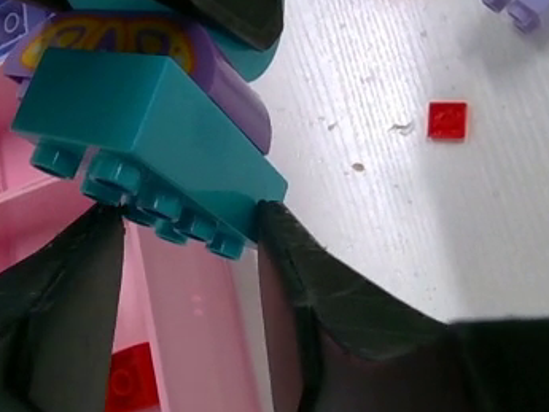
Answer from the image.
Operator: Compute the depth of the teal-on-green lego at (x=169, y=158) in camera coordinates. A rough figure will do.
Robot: 114 millimetres
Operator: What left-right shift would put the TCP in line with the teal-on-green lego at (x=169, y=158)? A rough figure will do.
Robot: left: 2 millimetres
